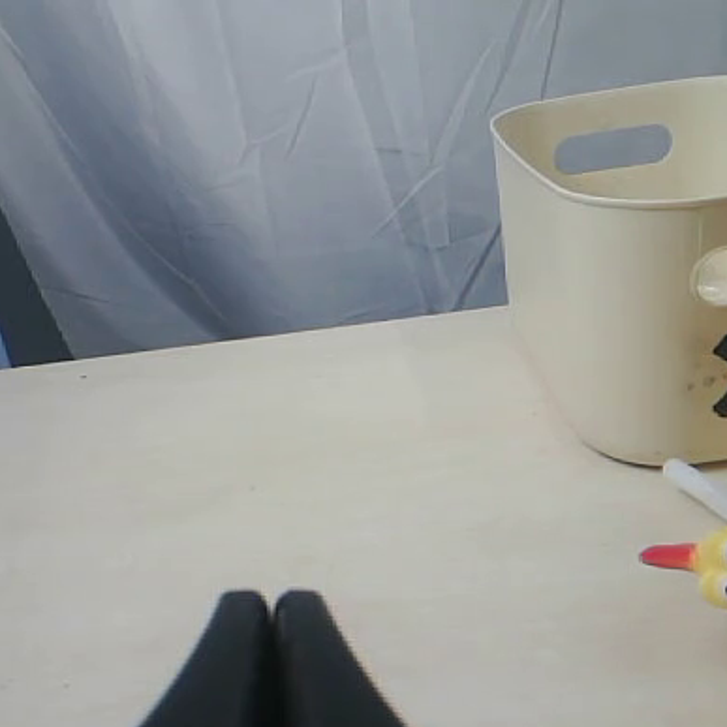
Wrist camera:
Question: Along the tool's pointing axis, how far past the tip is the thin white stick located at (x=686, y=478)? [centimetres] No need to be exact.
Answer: 31 centimetres

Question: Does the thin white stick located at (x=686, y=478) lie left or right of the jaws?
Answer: right

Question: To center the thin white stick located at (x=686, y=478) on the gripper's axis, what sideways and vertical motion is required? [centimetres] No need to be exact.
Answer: 20 centimetres right, 12 centimetres down

